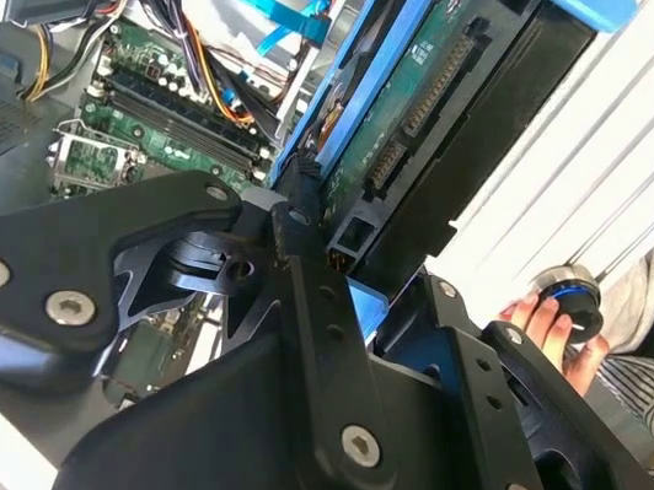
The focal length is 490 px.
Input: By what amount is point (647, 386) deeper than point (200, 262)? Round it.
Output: 65 centimeters
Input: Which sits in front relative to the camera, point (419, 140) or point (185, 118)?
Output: Point (419, 140)
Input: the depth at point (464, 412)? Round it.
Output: 8 centimeters
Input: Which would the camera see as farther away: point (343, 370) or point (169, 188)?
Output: Point (169, 188)
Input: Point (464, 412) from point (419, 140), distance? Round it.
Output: 6 centimeters
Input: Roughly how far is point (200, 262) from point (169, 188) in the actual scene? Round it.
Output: 2 centimeters
